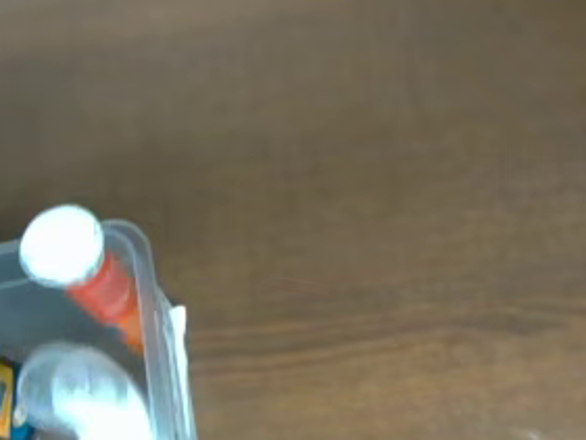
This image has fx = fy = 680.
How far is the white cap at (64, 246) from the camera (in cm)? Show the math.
Real size ≈ 3.4 cm
Endpoints: (21, 246), (103, 246)
Apparent size = 103 - 21 = 82 px
Distance from the camera = focal length · real size / apparent size = 680 · 3.4 / 82 = 28.2 cm
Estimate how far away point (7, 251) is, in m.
0.334
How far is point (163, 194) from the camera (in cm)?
45.7
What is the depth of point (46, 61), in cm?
51.6
